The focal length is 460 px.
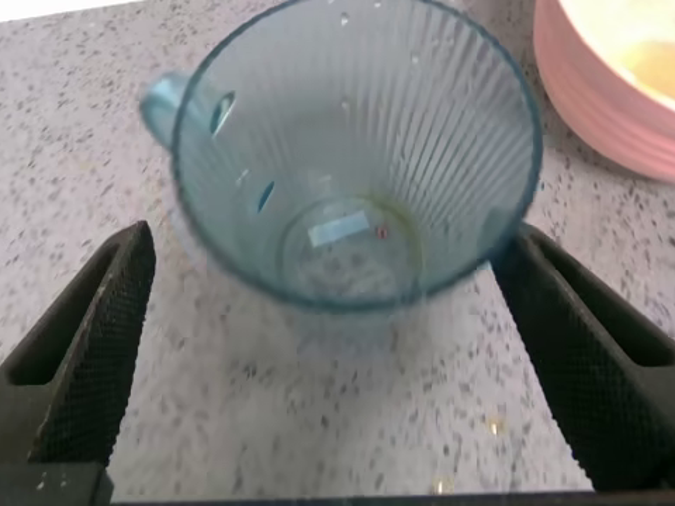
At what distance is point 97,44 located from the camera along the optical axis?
0.251 meters

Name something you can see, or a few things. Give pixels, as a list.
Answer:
- cup [360,156]
- pink bowl [648,78]

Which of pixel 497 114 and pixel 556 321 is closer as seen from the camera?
pixel 556 321

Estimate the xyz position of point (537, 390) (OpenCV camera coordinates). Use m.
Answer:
(0.079, 0.054, 0.189)

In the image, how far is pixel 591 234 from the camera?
0.208 meters

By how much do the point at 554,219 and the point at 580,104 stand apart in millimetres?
53

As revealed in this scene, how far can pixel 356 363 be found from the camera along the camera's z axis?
0.634 ft

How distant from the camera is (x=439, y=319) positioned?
19.8cm

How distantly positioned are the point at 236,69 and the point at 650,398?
0.390ft

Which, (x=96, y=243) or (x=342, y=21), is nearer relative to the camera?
(x=342, y=21)

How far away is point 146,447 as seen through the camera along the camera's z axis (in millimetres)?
183

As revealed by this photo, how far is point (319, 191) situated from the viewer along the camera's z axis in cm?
19.6

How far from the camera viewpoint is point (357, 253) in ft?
0.674

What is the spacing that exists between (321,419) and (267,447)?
0.025 metres

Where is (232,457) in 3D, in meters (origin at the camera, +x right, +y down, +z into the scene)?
(-0.043, 0.084, 0.182)

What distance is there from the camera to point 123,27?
254 mm

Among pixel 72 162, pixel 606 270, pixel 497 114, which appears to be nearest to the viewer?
pixel 497 114

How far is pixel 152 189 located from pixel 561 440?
8.28 inches
